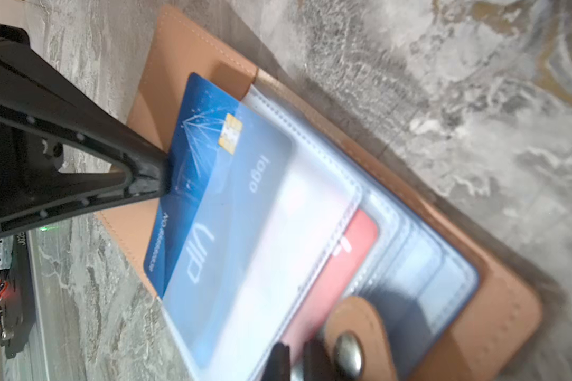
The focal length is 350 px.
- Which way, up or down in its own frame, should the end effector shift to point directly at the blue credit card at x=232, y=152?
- It's up.
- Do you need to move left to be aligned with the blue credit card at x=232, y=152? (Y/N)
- Y
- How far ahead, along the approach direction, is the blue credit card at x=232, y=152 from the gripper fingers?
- Estimated 0.044 metres.
